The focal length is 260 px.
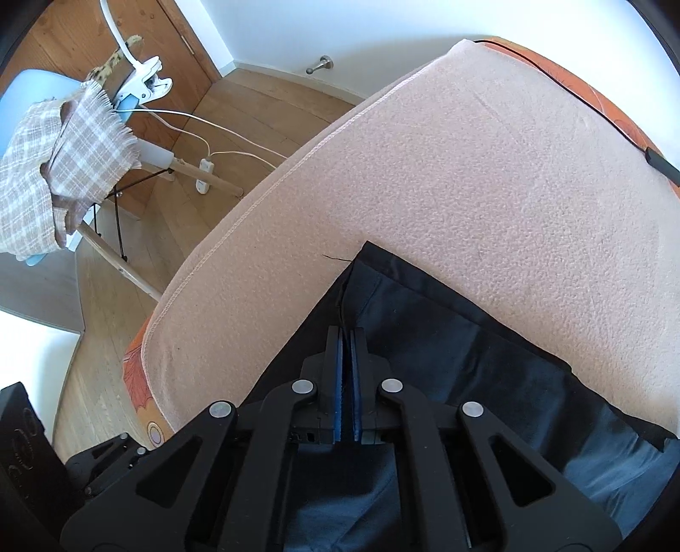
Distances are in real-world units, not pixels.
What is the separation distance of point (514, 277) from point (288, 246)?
0.143m

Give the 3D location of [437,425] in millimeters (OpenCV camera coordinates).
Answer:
(28, 45, 62)

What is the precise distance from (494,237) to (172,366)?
243 millimetres

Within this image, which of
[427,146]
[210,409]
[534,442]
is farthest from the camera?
[427,146]

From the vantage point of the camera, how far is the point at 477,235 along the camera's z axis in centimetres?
14.4

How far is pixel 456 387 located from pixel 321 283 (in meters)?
0.097

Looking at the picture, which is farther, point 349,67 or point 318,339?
point 349,67

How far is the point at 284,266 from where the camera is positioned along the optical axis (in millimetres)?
165

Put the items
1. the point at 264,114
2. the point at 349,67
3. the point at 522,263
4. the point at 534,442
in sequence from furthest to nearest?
the point at 264,114 → the point at 349,67 → the point at 522,263 → the point at 534,442

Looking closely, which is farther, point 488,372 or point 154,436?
point 154,436

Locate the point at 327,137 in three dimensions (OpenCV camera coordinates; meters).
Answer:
(-0.011, -0.107, 0.196)

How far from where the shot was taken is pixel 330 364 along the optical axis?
9.1cm

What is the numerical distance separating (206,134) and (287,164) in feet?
2.988

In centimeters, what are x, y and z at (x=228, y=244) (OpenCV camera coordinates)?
(-8.3, -1.8, 18.2)

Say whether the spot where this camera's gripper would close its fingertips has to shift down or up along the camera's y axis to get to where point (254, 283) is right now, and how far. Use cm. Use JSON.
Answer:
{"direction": "up", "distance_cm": 2.7}

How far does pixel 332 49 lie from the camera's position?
525 mm

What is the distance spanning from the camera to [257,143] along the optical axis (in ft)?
2.409

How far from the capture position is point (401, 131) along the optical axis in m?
0.180

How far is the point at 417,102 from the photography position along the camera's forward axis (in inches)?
7.43

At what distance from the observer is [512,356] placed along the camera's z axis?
4.48 inches

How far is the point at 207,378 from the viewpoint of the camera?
6.01 inches

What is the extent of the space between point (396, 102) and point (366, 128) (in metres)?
0.044

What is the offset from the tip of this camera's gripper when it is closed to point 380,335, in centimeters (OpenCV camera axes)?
(2.0, -0.1, 0.6)

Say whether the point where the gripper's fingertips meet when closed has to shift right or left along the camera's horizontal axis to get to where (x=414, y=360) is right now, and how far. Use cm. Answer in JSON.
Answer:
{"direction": "right", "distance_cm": 3.7}

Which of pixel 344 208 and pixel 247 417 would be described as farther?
pixel 344 208

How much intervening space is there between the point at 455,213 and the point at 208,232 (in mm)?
693

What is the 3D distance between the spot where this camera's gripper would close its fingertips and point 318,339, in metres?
0.019
